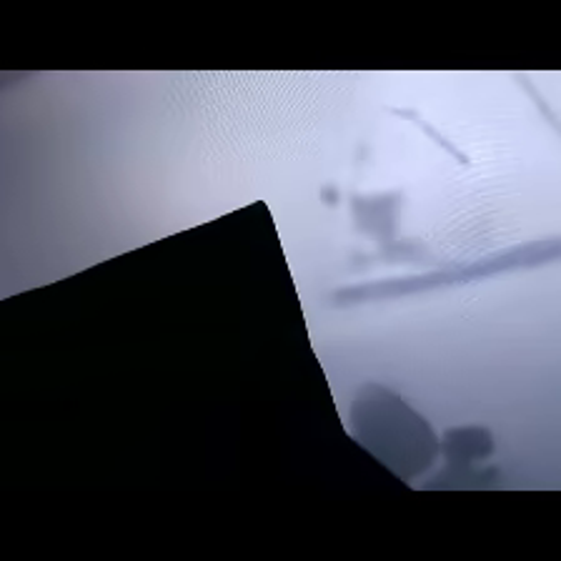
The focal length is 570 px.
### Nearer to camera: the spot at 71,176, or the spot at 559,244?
the spot at 559,244

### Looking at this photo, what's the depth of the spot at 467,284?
25.2 cm

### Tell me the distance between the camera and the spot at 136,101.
27.1 cm

